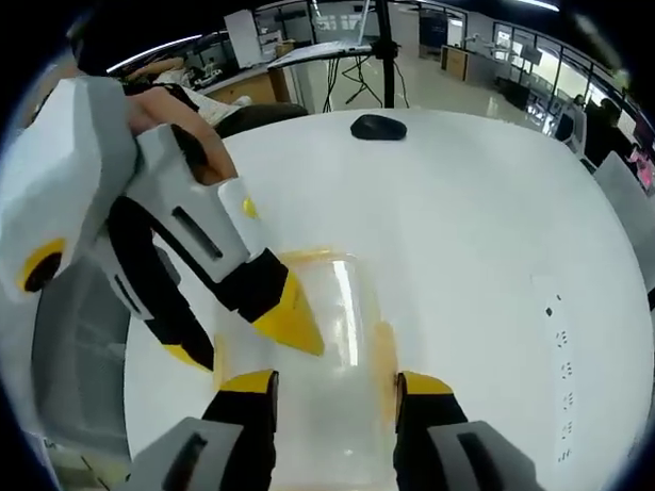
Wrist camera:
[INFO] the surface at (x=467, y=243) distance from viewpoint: 23 cm
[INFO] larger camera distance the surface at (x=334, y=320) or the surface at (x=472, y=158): the surface at (x=472, y=158)
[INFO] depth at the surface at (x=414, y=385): 8 cm
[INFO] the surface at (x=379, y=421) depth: 15 cm
